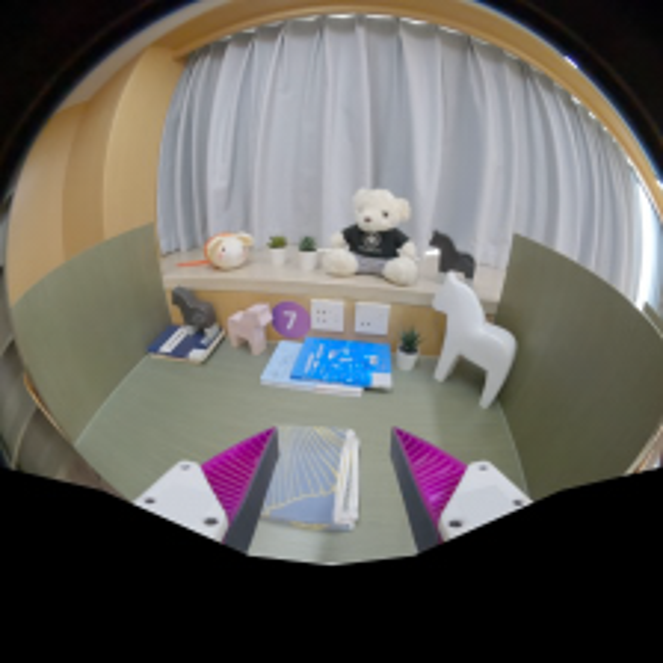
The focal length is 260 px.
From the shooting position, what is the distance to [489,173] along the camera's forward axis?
0.754m

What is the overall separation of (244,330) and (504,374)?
25.97 inches

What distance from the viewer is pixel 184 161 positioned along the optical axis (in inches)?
34.96

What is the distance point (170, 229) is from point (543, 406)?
1.557 m

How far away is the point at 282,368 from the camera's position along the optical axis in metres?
0.642

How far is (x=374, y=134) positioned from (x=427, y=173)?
269mm

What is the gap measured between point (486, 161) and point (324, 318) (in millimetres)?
927

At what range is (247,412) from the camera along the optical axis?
52.7cm

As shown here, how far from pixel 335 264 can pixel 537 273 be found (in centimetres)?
50.3

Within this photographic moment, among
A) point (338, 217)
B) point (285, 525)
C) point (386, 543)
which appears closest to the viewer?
point (386, 543)

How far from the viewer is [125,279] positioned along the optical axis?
1.814ft

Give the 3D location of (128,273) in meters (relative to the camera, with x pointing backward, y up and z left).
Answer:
(-0.561, 0.165, 0.591)

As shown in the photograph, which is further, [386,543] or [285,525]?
[285,525]

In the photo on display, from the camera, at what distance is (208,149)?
782mm

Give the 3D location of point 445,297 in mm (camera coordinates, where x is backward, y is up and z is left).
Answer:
(-559, 77, -263)

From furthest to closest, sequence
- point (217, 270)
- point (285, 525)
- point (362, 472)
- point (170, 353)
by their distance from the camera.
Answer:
point (217, 270), point (170, 353), point (362, 472), point (285, 525)

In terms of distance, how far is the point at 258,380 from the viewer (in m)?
0.623

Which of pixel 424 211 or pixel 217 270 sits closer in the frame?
pixel 217 270

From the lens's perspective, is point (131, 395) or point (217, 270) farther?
point (217, 270)

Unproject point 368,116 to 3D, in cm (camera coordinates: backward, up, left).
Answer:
(-73.1, 82.5, -14.1)

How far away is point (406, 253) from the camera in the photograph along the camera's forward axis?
63.4 centimetres

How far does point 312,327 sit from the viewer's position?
72.2 cm

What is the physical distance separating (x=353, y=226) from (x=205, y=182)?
2.589ft
